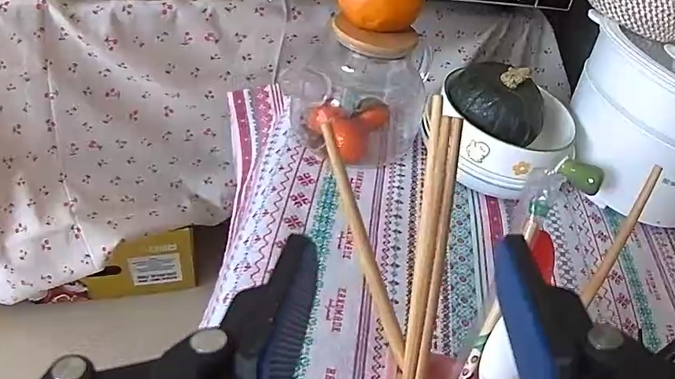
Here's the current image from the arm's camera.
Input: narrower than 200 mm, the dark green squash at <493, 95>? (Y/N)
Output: Y
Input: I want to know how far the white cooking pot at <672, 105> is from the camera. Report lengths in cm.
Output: Around 41.8 cm.
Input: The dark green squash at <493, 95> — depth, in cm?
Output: 45.4 cm or so.
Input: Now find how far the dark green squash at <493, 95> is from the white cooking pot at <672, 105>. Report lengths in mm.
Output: 179 mm or so.
